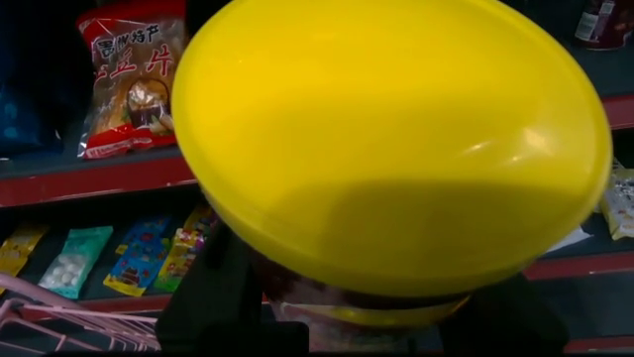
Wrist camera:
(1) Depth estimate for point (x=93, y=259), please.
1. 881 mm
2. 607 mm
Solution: 1
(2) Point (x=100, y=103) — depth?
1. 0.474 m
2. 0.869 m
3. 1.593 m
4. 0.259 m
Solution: 1
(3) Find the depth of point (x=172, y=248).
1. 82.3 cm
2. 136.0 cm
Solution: 1
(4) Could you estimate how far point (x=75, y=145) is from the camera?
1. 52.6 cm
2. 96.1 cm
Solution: 1
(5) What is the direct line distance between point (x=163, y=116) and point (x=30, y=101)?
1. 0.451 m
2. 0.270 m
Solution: 2
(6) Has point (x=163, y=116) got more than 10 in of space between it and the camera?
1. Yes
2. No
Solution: 1
